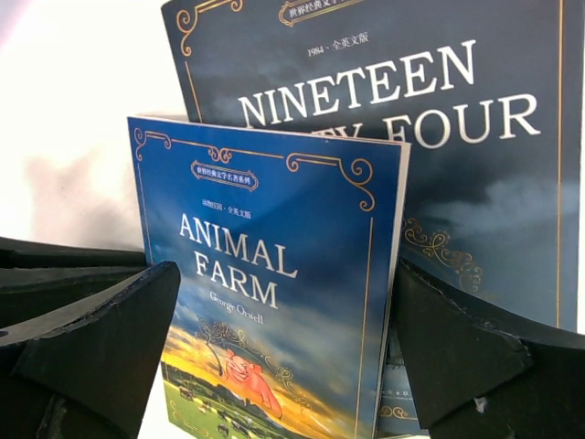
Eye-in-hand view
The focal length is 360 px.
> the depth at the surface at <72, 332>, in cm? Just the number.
8.0
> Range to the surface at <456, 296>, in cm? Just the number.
9.8
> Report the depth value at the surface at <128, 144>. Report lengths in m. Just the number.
0.203
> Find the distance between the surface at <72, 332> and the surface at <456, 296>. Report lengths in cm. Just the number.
9.5
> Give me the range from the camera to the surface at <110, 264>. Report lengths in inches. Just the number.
8.0
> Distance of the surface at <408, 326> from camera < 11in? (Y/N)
Y
